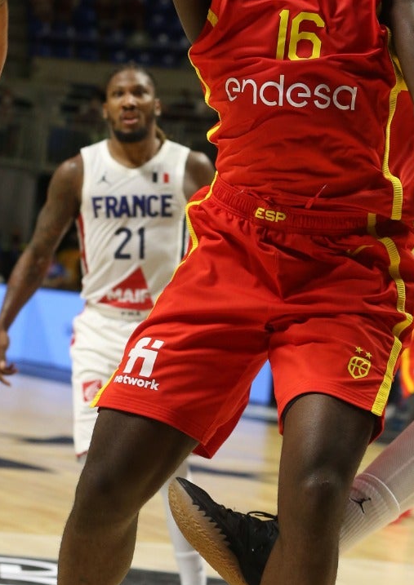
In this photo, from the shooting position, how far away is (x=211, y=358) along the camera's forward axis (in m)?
3.70

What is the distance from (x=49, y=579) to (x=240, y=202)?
3.64 meters

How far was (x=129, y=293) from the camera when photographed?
6.95 meters

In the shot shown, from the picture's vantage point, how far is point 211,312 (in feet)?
12.2

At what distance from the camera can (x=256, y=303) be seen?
3706 millimetres

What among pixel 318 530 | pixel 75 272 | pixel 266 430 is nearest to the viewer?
pixel 318 530

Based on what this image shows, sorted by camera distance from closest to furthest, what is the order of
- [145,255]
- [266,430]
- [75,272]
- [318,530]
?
[318,530] → [145,255] → [266,430] → [75,272]

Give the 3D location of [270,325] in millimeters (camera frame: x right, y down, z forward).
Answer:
(150, 77, 3727)

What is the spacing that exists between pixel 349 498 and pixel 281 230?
65cm

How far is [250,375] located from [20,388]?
1241 centimetres

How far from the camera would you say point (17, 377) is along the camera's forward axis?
55.4ft

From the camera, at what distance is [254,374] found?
3.82 metres

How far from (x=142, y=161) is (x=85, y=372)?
1006 mm

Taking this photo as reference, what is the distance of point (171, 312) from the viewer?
3764 mm

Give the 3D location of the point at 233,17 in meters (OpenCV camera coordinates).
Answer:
(0.06, -0.67, 3.80)

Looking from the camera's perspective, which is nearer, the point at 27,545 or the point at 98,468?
the point at 98,468

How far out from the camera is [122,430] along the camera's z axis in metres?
3.64

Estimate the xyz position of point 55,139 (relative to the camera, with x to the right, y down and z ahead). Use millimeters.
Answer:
(-1860, -1868, 19282)

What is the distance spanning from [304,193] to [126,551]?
94 cm

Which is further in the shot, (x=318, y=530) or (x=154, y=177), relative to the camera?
(x=154, y=177)

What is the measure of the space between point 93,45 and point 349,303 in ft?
62.8

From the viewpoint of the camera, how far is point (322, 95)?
372 centimetres
